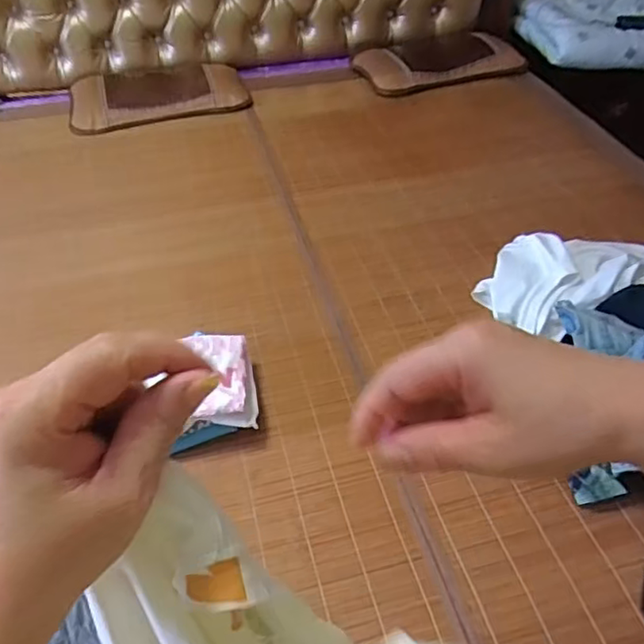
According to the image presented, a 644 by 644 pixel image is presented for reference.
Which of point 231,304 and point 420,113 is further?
point 420,113

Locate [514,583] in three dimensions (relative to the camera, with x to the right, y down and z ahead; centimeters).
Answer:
(24.1, 32.7, 76.0)

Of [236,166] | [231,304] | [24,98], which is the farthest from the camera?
[24,98]

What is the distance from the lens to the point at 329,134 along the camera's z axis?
1572mm

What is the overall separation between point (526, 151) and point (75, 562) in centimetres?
142.4

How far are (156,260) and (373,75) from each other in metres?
0.905

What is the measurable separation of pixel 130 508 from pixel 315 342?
0.848m

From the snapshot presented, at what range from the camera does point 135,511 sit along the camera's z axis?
0.204 meters

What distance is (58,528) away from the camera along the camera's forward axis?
188 millimetres

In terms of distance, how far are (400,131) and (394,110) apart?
102 mm

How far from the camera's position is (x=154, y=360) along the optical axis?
8.31 inches

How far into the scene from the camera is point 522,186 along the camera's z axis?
1.319 meters

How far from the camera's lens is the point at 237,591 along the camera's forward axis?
233mm

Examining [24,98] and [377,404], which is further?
[24,98]

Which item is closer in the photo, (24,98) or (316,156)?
(316,156)

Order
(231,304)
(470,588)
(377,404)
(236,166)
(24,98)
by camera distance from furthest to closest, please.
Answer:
(24,98) > (236,166) > (231,304) > (470,588) > (377,404)

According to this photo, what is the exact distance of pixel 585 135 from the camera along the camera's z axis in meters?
1.427

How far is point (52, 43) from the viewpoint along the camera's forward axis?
5.507ft

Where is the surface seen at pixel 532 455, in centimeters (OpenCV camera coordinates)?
(8.4, 5.3, 24.2)

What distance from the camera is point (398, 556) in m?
0.784

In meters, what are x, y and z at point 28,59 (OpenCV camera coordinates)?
(-0.820, -0.734, 1.696)

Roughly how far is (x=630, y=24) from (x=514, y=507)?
1.521 m

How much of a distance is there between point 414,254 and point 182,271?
45.9 centimetres
